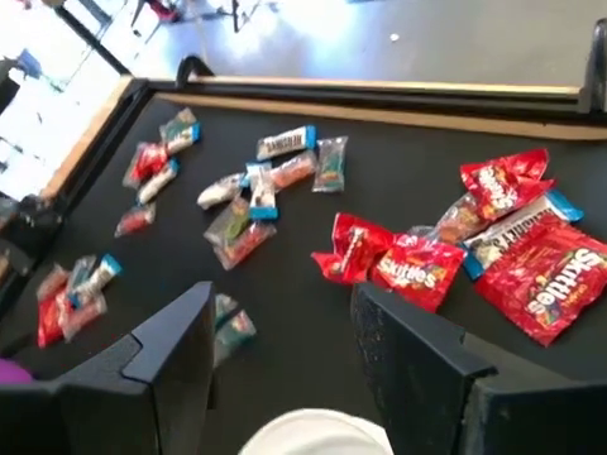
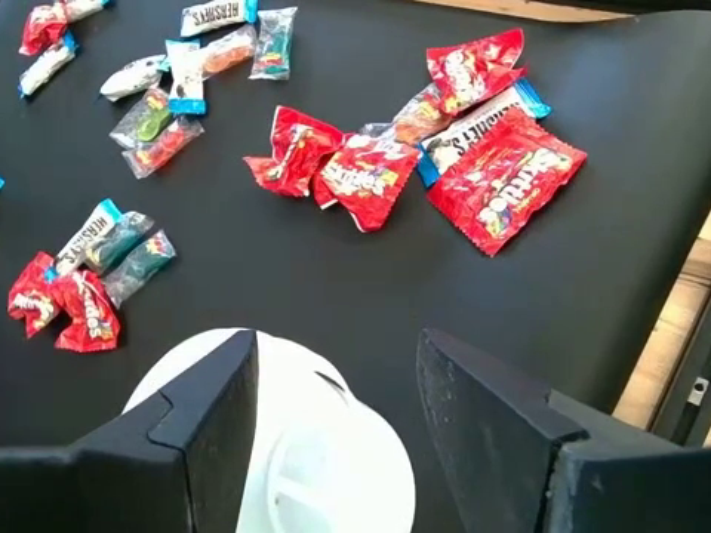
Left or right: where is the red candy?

right

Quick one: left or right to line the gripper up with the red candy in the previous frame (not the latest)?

right

